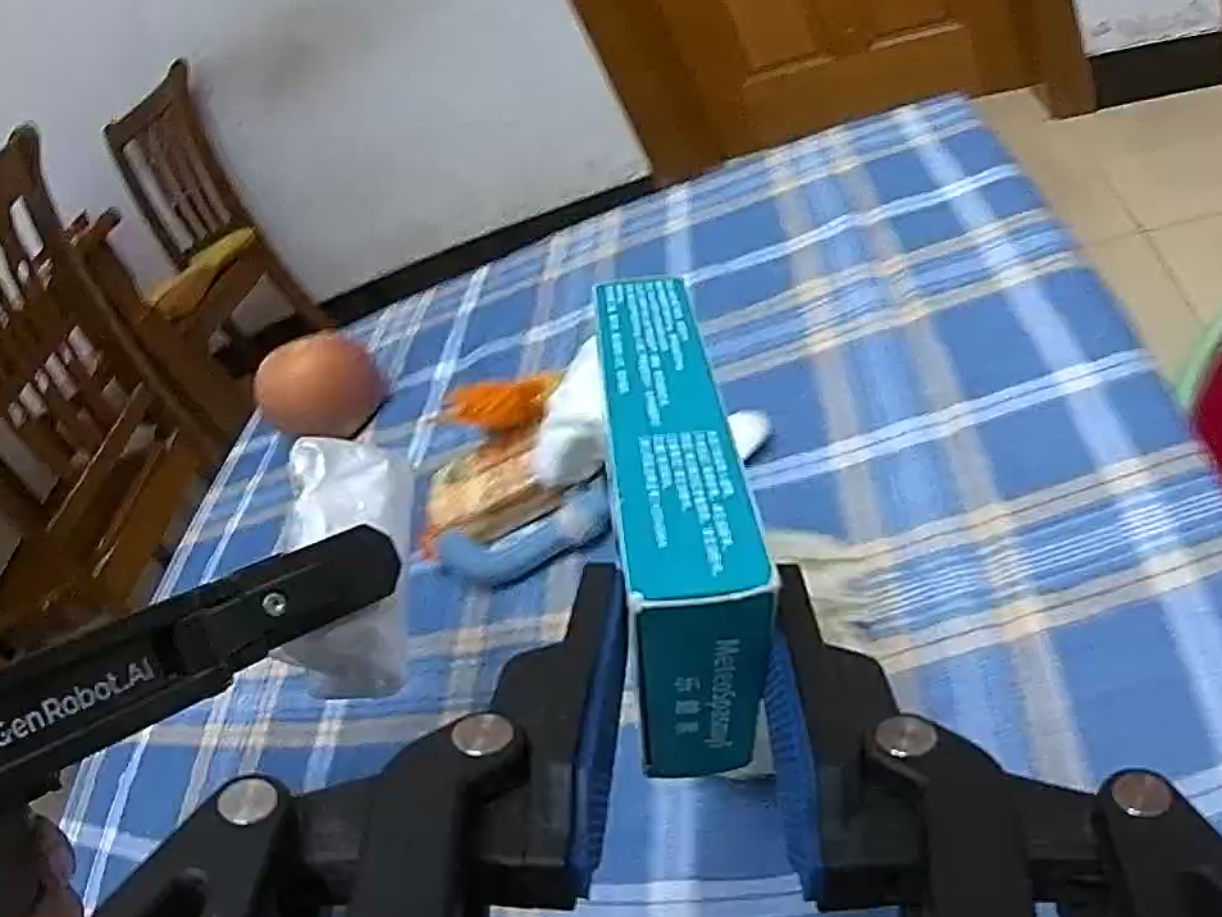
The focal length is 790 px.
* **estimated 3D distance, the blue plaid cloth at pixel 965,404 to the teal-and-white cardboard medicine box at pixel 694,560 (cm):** 20
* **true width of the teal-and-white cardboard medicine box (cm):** 2
